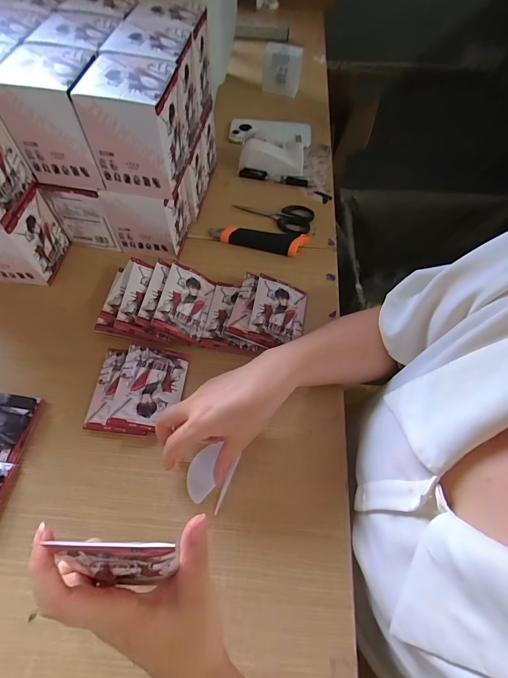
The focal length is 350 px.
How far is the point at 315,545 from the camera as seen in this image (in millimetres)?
353

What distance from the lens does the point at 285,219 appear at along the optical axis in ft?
1.873

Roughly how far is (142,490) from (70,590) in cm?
17.0

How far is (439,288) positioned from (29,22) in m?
0.560

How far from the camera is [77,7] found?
0.428m

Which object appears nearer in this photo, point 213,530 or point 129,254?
point 213,530

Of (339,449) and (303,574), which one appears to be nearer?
(303,574)

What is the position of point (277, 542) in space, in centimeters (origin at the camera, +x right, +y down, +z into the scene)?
(2.4, 20.7, 35.3)

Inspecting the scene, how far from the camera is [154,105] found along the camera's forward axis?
336mm

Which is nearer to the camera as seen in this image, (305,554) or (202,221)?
(305,554)

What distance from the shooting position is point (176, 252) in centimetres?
52.5

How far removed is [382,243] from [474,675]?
1136mm

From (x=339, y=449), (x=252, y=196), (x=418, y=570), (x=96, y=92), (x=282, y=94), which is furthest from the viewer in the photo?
(x=282, y=94)

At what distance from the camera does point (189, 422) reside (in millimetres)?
325

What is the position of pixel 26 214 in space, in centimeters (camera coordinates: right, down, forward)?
(-28.2, -15.5, 43.1)

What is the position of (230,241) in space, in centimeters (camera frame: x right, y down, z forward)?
(-3.8, -15.4, 54.6)

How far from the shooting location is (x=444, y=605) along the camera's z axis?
0.226 meters

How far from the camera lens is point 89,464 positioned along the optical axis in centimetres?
38.2

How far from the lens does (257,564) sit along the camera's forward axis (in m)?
0.342

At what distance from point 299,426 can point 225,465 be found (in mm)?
101

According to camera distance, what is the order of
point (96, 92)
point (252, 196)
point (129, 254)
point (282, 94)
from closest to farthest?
1. point (96, 92)
2. point (129, 254)
3. point (252, 196)
4. point (282, 94)

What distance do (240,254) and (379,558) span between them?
41.7 cm

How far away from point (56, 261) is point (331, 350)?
411 millimetres
